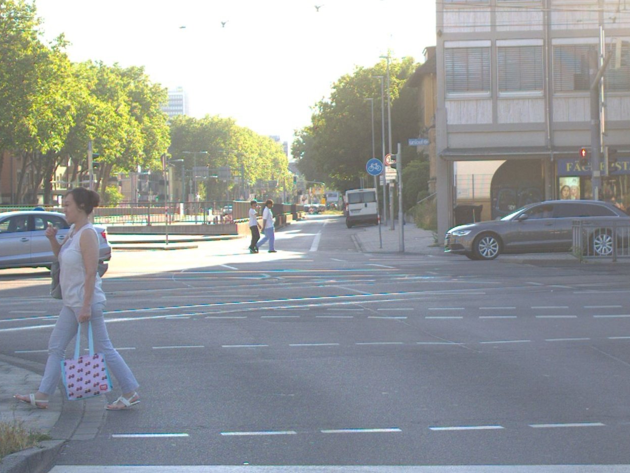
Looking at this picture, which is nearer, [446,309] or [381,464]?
[381,464]

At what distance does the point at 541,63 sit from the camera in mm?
57758

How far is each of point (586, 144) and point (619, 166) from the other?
6.47ft

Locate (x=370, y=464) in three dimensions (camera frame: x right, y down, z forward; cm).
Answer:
(32, 131, 996)

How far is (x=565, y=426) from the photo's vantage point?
1161cm

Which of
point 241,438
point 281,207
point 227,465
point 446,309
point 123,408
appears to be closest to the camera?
point 227,465

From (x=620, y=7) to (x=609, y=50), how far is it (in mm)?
5208

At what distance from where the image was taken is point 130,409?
12.4 metres

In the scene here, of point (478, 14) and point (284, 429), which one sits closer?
point (284, 429)

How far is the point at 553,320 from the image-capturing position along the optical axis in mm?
21383

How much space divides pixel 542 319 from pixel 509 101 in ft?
122

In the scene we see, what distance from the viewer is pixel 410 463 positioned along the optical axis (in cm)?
994

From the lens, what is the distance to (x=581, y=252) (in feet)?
134

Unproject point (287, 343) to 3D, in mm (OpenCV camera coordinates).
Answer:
(-294, 1122, 18158)

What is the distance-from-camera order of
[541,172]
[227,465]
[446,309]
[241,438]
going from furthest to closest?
[541,172], [446,309], [241,438], [227,465]

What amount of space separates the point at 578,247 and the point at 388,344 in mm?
25373

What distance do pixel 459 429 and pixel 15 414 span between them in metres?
3.14

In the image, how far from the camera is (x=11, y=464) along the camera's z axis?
9176 millimetres

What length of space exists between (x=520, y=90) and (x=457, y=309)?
35.4 m

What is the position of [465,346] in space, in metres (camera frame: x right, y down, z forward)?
(1.56, 1.13, 17.90)

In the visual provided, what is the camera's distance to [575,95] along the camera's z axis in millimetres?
57690

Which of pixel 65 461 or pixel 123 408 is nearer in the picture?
pixel 65 461

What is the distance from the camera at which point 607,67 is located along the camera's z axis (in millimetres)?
52850
